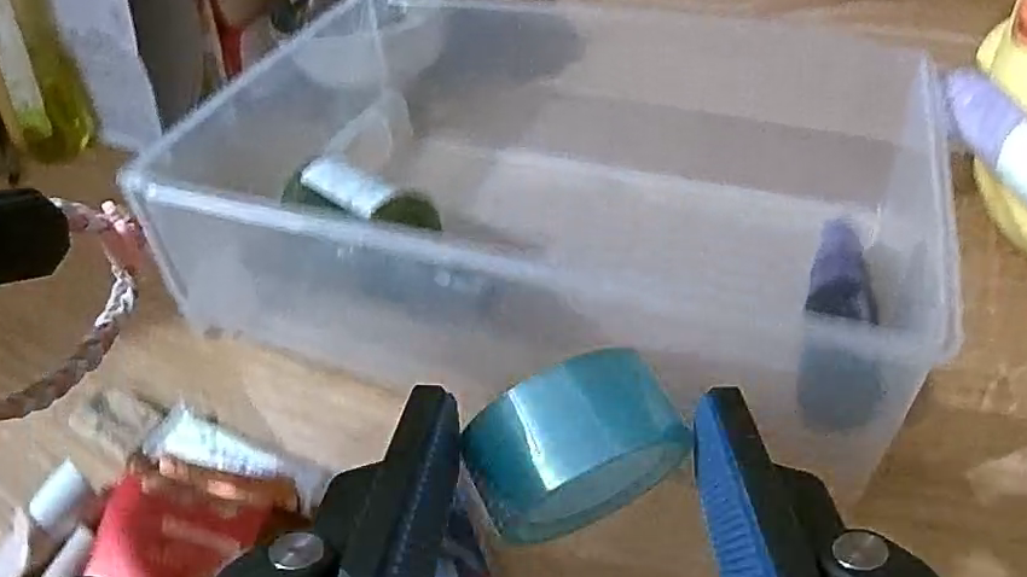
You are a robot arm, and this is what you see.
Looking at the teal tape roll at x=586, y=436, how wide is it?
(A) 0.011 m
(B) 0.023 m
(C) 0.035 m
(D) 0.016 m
C
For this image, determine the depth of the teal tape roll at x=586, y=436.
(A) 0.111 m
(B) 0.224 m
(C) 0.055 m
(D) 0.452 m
A
